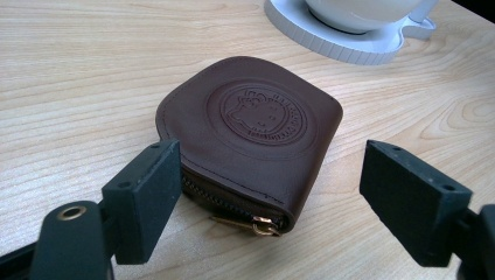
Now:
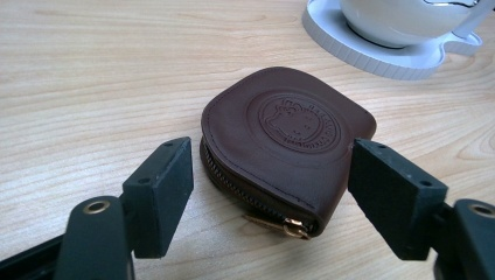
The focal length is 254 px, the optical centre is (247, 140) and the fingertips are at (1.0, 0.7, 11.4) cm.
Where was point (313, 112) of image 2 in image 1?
[278, 102]
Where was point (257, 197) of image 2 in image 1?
[222, 197]
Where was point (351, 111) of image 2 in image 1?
[318, 99]
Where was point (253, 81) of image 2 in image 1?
[213, 72]
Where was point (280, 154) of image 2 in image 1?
[244, 148]
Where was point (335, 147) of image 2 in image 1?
[302, 137]
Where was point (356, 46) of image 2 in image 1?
[320, 32]
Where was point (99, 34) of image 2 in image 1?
[36, 27]
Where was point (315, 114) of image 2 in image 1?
[280, 104]
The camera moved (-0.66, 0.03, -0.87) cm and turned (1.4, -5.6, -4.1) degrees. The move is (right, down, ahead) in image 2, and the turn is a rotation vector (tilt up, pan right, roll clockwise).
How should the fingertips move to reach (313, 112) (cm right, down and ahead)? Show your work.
Same point in image 1: (278, 102)
Lens distortion: small
With the camera's turn undone = (278, 102) rotated by (-1.4, 5.6, 4.1) degrees = (306, 111)
Shift in x = 306 - 313 = -7 px, too small to triangulate
Depth by eye: about 15.5 cm
Right of the camera = (x - centre x) * depth / focal length = (313 - 247) * 15.5 / 254 = 4.0 cm
Down from the camera = (y - centre y) * depth / focal length = (112 - 140) * 15.5 / 254 = -1.7 cm
Offset = (right, down, depth) - fingertips = (4.0, -1.7, 15.5) - (1.0, 0.7, 11.4) = (3.0, -2.4, 4.1) cm
Between the fingers? no
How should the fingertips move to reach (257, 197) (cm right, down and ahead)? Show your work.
Same point in image 1: (222, 197)
Lens distortion: small
With the camera's turn undone = (222, 197) rotated by (-1.4, 5.6, 4.1) degrees = (243, 202)
Shift in x = 243 - 257 = -14 px
Pixels from centre = 243 - 247 = -4 px
Depth = (focal length * move right - pixels from centre * move ahead) / shift = (254 * (-0.66) - (-4) * (-0.87)) / (-14) = (-167.64 - 3.48) / (-14) = -171.12 / (-14) = 12.2 cm
Right of the camera = (x - centre x) * depth / focal length = (257 - 247) * 12.2 / 254 = 0.5 cm
Down from the camera = (y - centre y) * depth / focal length = (197 - 140) * 12.2 / 254 = 2.7 cm
Offset = (right, down, depth) - fingertips = (0.5, 2.7, 12.2) - (1.0, 0.7, 11.4) = (-0.5, 2.0, 0.8) cm
Between the fingers? no
